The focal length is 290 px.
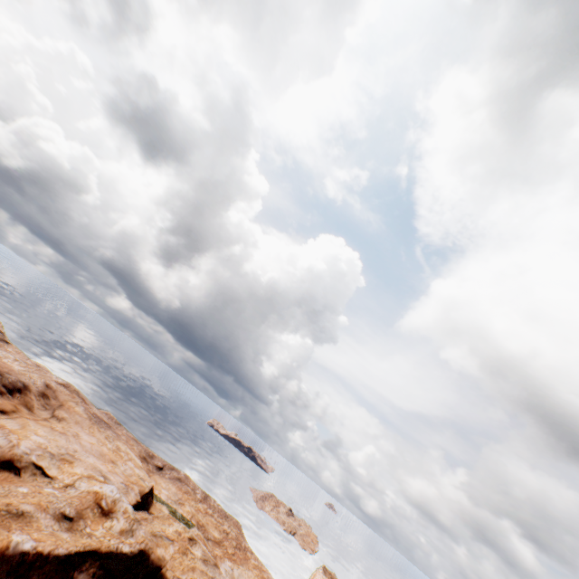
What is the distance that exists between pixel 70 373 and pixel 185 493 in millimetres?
59529

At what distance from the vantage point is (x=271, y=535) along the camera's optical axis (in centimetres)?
7819

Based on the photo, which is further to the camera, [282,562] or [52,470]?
[282,562]

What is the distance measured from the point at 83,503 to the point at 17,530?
15.8 ft

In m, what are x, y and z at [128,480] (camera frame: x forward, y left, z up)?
(28.27, 15.68, -18.68)

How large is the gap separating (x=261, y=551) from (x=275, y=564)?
3784 mm

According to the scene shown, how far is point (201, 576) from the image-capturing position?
2138 cm

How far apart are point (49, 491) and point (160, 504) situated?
17928mm

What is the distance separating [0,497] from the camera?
16.5 metres

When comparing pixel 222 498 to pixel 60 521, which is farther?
pixel 222 498

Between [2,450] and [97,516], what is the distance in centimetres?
784

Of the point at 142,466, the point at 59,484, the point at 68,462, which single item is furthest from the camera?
the point at 142,466

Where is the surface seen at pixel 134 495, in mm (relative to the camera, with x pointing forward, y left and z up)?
(27312, 14638, -19417)

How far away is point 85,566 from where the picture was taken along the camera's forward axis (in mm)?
16438

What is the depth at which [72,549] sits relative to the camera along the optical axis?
1633 centimetres

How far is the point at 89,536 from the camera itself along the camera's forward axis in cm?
1811

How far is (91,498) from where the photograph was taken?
20297 mm

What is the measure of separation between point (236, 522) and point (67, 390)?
33356mm

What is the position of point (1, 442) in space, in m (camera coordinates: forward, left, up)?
(19.89, 19.80, -10.54)

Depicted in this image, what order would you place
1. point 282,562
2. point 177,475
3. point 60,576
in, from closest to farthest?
point 60,576 < point 177,475 < point 282,562

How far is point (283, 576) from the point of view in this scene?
60656mm

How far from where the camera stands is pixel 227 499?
257 feet

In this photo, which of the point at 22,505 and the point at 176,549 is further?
the point at 176,549
